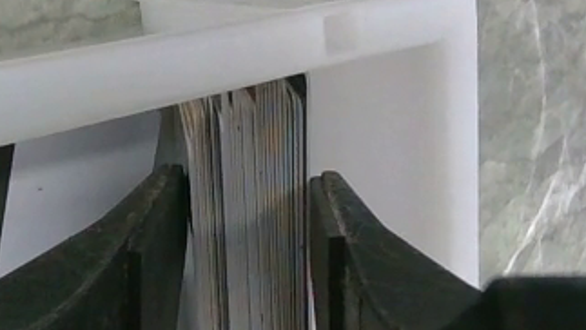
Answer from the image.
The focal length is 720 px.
Prompt: How big is the gap between the gripper tips and the white tray seen at (46, 95)?
Response: 63 mm

